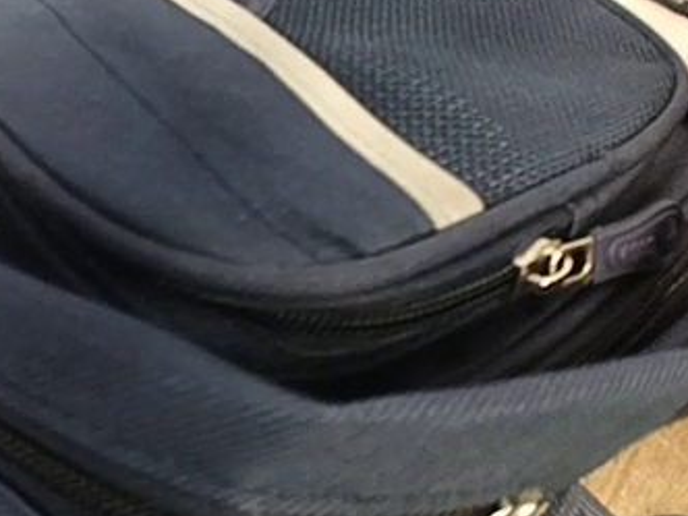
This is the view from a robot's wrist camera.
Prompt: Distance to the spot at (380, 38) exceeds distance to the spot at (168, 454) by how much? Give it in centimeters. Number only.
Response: 6.0

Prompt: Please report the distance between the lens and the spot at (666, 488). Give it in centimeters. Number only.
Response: 22.0

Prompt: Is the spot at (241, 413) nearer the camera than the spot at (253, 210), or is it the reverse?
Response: spot at (241, 413)

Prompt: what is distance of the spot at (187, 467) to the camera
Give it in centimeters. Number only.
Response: 7.5

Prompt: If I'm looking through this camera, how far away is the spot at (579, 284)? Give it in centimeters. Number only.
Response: 11.8

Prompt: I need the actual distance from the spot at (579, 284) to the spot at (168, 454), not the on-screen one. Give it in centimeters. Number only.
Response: 7.7

